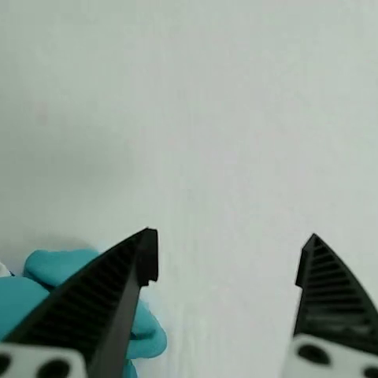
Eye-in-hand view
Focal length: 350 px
depth to the spot at <248, 101> = 10.5 inches.
3D distance between the spot at <199, 86> and the spot at <239, 269> = 5.5 inches.
spatial distance the spot at <221, 261> to the spot at <248, 101> = 4.7 inches.
range to the spot at <221, 261> = 10.4 inches.
the spot at <125, 213> camera depth = 10.8 inches.
spatial distance the spot at <98, 209> to the spot at <125, 213> = 0.9 inches.
depth to the spot at <239, 269> = 10.3 inches.
the spot at <123, 165> z-depth = 10.9 inches.
